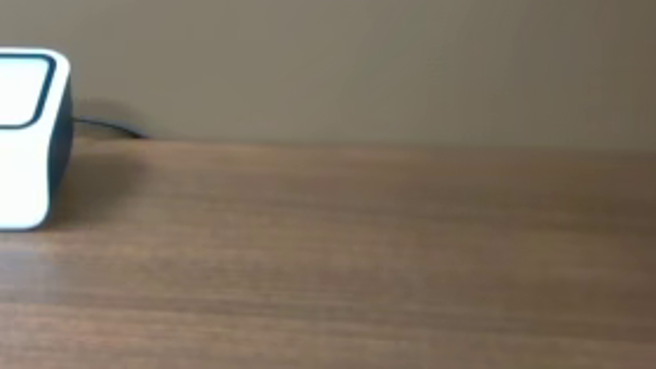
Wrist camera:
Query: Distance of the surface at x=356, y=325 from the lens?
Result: 42.7 cm.
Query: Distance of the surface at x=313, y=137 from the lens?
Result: 64.9 cm.
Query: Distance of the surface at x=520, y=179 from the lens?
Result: 60.7 cm.
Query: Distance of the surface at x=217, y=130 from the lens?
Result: 64.1 cm.
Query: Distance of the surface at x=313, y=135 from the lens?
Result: 64.8 cm.
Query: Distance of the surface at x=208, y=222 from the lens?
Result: 51.9 cm.
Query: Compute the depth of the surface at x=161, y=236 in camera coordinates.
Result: 49.6 cm.
